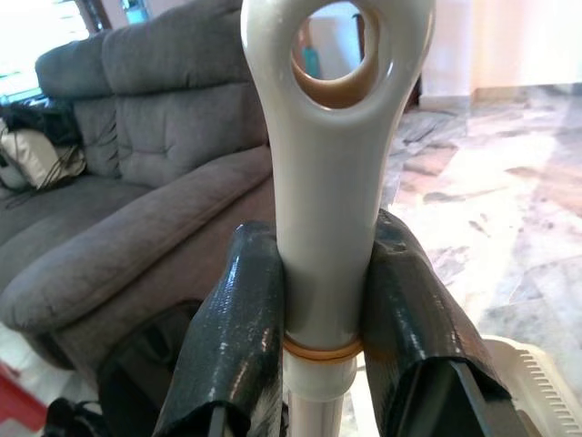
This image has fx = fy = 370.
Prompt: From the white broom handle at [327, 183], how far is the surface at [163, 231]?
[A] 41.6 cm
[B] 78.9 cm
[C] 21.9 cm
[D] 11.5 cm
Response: B

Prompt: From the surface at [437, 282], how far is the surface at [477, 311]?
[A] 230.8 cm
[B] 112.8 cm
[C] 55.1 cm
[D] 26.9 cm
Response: B

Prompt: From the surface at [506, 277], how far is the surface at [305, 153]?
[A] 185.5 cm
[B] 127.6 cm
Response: B

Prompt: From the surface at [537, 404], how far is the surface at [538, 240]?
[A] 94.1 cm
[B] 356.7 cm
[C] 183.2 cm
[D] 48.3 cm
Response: A

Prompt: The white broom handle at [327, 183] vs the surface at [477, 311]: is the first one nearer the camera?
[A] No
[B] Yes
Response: B

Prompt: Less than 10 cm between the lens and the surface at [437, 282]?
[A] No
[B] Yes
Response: B

